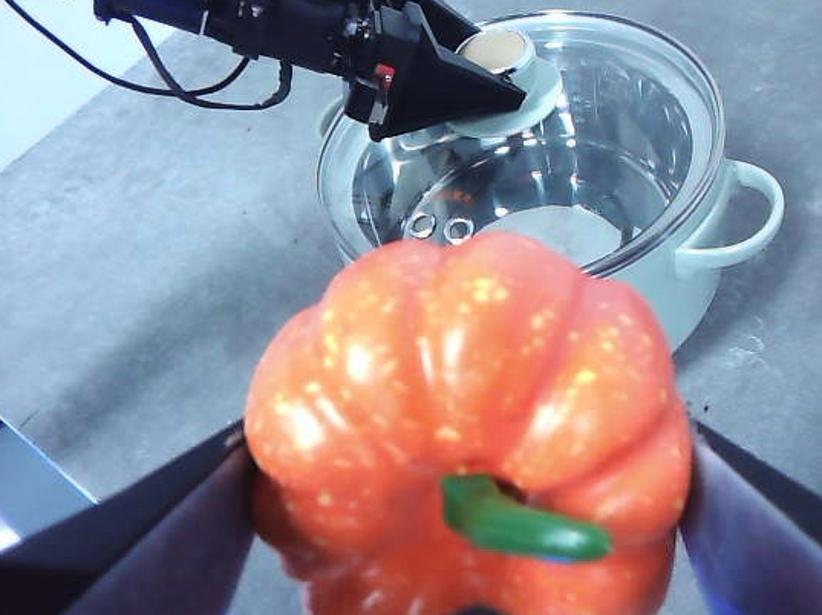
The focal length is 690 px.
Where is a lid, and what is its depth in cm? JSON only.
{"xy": [606, 155], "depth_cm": 49.9}
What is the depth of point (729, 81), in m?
0.60
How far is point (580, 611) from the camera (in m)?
0.07
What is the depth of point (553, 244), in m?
0.53
